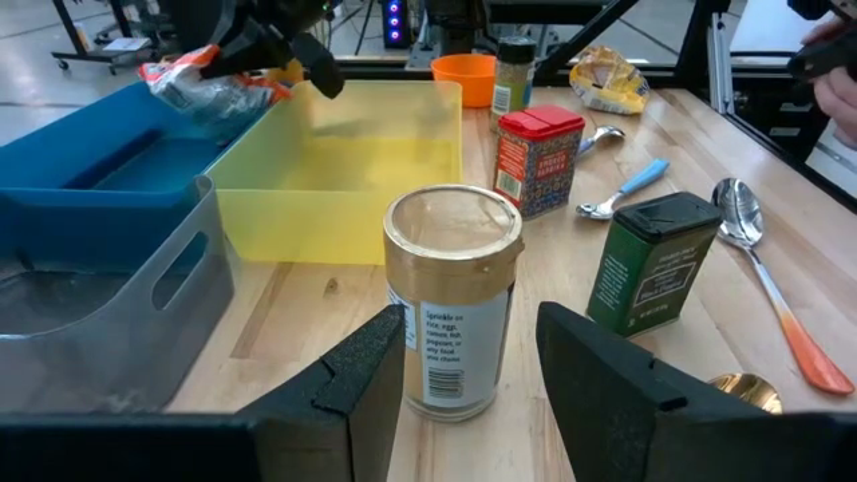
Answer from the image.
Horizontal move in the image needed to bring the grey bin at pixel (105, 328) to the tan-lidded jar at pixel (453, 243): right.
The way the grey bin at pixel (105, 328) must go, vertically in the frame, to land at the tan-lidded jar at pixel (453, 243) is up.
